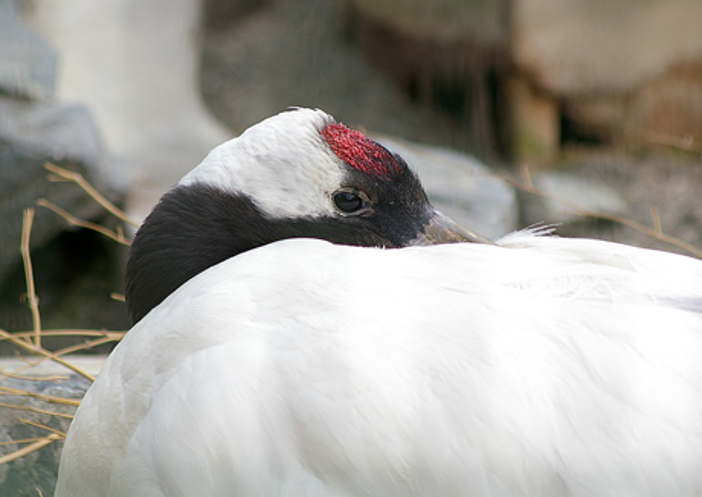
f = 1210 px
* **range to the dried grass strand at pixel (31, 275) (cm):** 68
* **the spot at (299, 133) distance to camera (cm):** 58
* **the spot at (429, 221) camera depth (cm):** 60
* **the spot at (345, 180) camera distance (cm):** 58
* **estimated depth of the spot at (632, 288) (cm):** 49
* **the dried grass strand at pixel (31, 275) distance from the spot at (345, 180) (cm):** 21
